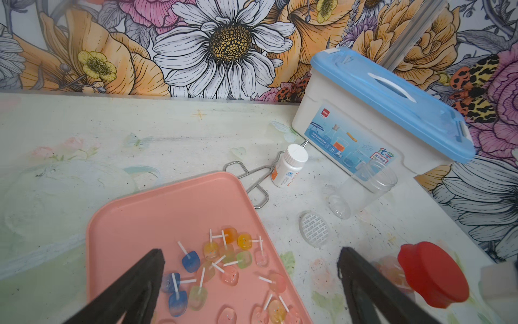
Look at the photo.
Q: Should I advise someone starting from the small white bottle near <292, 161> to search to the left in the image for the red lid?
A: No
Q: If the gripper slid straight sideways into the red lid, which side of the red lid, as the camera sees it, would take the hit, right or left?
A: Left
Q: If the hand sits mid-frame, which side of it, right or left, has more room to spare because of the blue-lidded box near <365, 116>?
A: Left
